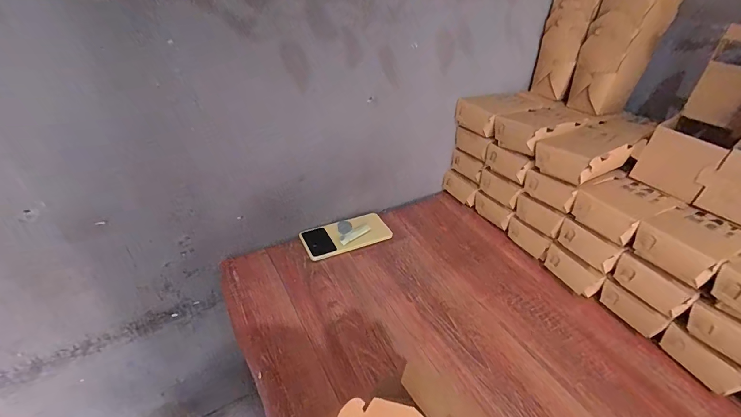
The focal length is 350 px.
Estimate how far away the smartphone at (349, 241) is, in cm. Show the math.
Opposite edges: (304, 247), (387, 224)
Real size parallel to the image plane ≈ 15.9 cm
Size in the image = sqrt((387 - 304)^2 + (247 - 224)^2) = 86 px
Distance = focal length * real size / size in the image = 350 * 15.9 / 86 = 64.7 cm
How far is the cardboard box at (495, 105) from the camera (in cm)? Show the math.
Opposite edges: (454, 115), (548, 106)
Real size parallel to the image plane ≈ 18.9 cm
Size in the image = sqrt((548 - 454)^2 + (115 - 106)^2) = 94 px
Distance = focal length * real size / size in the image = 350 * 18.9 / 94 = 70.4 cm
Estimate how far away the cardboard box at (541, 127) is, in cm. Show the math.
Opposite edges: (494, 133), (590, 120)
Real size parallel to the image plane ≈ 18.0 cm
Size in the image = sqrt((590 - 494)^2 + (133 - 120)^2) = 97 px
Distance = focal length * real size / size in the image = 350 * 18.0 / 97 = 64.9 cm
